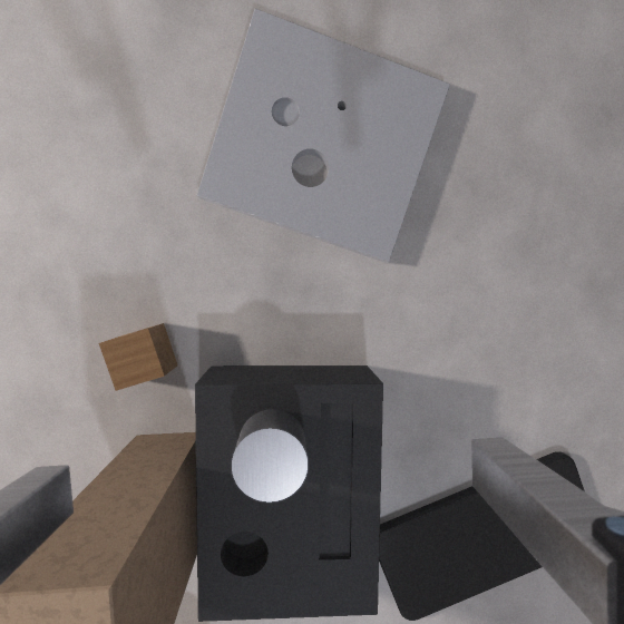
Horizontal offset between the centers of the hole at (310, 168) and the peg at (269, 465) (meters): 0.167m
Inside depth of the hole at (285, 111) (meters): 0.005m
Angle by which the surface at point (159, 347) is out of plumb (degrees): 1°
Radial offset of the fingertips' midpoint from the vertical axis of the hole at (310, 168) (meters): 0.125m
